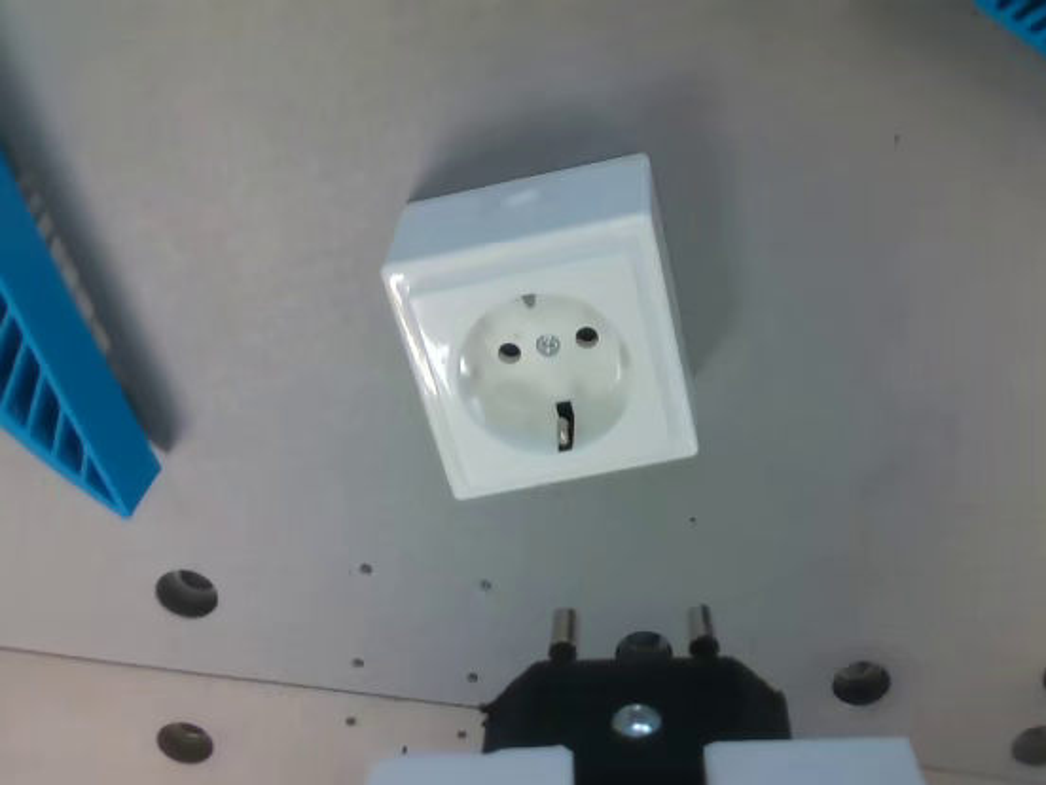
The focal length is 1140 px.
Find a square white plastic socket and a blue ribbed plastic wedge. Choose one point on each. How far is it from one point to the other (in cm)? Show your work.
Square white plastic socket: at (527, 285), depth ≈ 24.9 cm
Blue ribbed plastic wedge: at (65, 406), depth ≈ 27.8 cm
Offset in the image plane ≈ 11.6 cm
Depth offset = 27.8 − 24.9 = 2.9 cm
Straight-line distance = √(offset in the image plane² + depth offset²) = √(11.6² + 2.9²) = 12.0 cm
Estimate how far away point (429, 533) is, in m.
0.336
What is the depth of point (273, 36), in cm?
26.9
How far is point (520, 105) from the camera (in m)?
0.278
